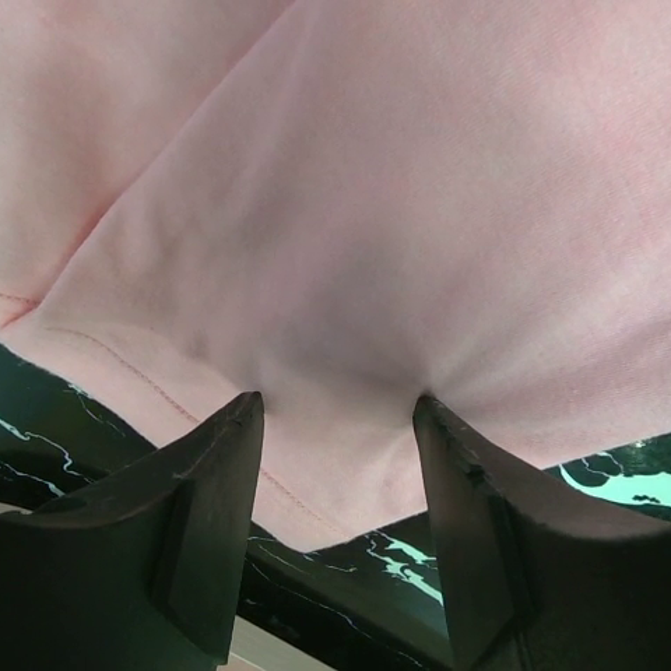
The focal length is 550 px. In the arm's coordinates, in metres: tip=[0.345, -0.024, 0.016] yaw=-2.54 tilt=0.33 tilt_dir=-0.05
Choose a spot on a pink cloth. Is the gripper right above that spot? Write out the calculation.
Pink cloth: pixel (343, 208)
Going straight down, the gripper lands at: (344, 400)
Error right in the image ≈ -0.002 m
Error up in the image ≈ 0.056 m
Image right, in the arm's axes = (cos(yaw), sin(yaw)) = (cos(-2.54), sin(-2.54)) = (-0.824, -0.566)
Image up, in the arm's axes = (-sin(yaw), cos(yaw)) = (0.566, -0.824)
Move = error right × image right + error up × image up = -0.002 × (-0.824, -0.566) + 0.056 × (0.566, -0.824) = (0.033, -0.045) m
Target = tip + move = (0.345, -0.024) + (0.033, -0.045) = (0.378, -0.069) m
Distance to move = √(0.033² + (-0.045)²) = 0.056 m
Lined up (within 0.02 m)? 0.056 ≥ 0.02, so no
